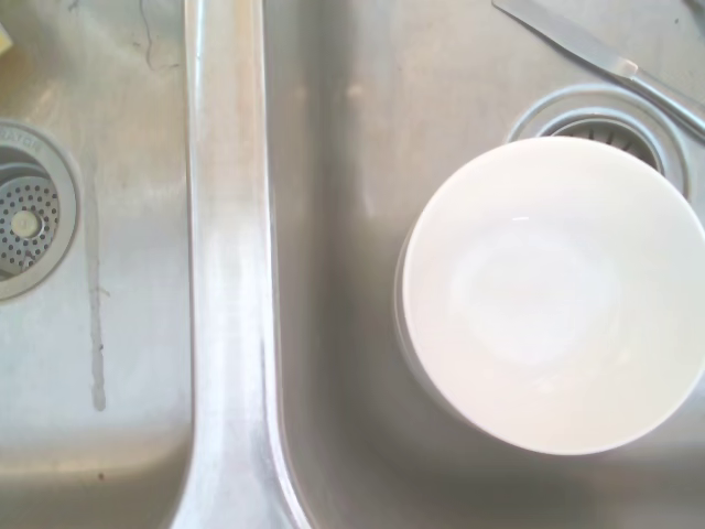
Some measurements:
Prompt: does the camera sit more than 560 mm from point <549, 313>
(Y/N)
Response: N

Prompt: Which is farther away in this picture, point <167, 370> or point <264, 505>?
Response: Point <167, 370>

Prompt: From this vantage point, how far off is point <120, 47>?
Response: 440 mm

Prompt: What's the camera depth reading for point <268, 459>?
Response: 223 mm

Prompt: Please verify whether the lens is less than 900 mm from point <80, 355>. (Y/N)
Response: Y

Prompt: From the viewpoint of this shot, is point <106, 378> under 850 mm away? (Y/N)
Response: Y

